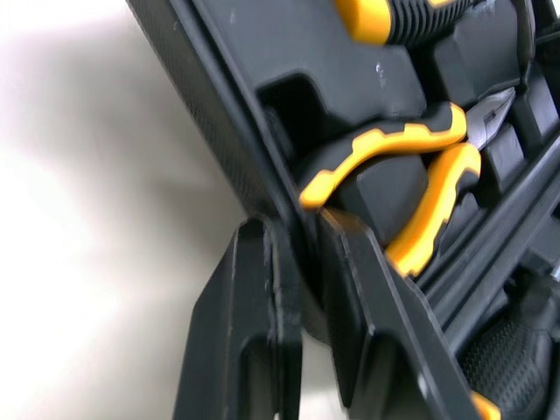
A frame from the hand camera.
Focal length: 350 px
In this picture, how far from the camera is pixel (83, 146)? Answer in a sentence.
It's roughly 0.104 m from the lens.
Quick check: how far is pixel (284, 123) from pixel (35, 281)? Tell me briefly.
Roughly 0.079 m in a straight line.
Is pixel (67, 317) in excess of 0.05 m from the lens? Return a boolean.
true
which is nearer, pixel (248, 118) or pixel (506, 276)
Answer in a sentence.
The closer one is pixel (248, 118).
Find the distance between pixel (272, 32) and the camera. Answer in a sentence.
It's 0.082 m away.
What distance is pixel (284, 123) from the camera at? Tell me briefly.
0.099 m, roughly.
need distance pixel (506, 276) to pixel (67, 317)
Tell me briefly.
Close to 0.139 m.
Could you estimate how far pixel (35, 281) is from the camera? Tell me briefly.
Close to 0.089 m.
